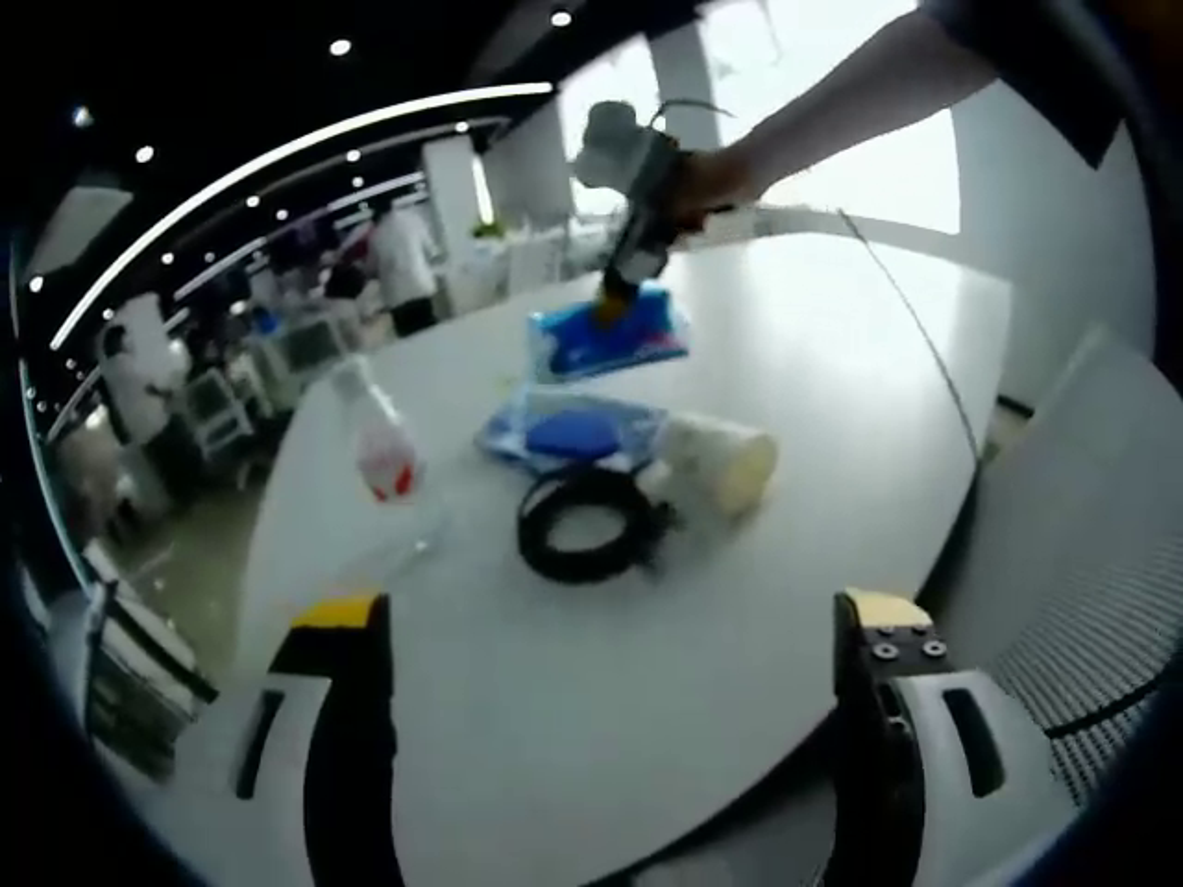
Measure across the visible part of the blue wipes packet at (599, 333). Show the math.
Real size ≈ 13.8 cm
Edge pixels: (529, 349), (679, 316)
Size in pixels = sqrt((679 - 529)^2 + (349 - 316)^2) = 154 px
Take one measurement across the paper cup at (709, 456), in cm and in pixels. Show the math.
Real size ≈ 9.8 cm
Edge pixels: (660, 434), (765, 483)
Size in pixels = sqrt((765 - 660)^2 + (483 - 434)^2) = 116 px
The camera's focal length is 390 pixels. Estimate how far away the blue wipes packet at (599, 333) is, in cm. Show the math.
Depth = focal length * real size / size in pixels = 390 * 13.8 / 154 = 34.9 cm
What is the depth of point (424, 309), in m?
2.479
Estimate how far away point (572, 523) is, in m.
0.320
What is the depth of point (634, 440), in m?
0.384
